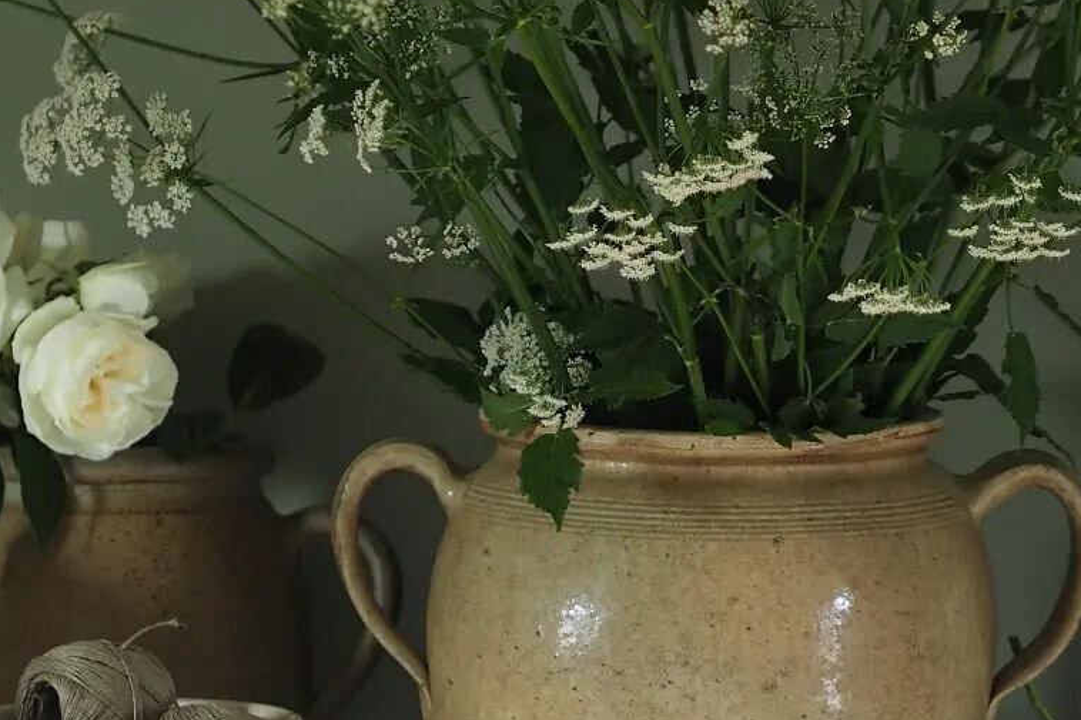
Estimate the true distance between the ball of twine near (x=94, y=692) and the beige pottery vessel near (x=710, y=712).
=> about 24.4 centimeters
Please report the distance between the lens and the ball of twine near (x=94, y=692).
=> about 165.5 centimeters
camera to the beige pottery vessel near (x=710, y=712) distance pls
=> about 162.4 centimeters
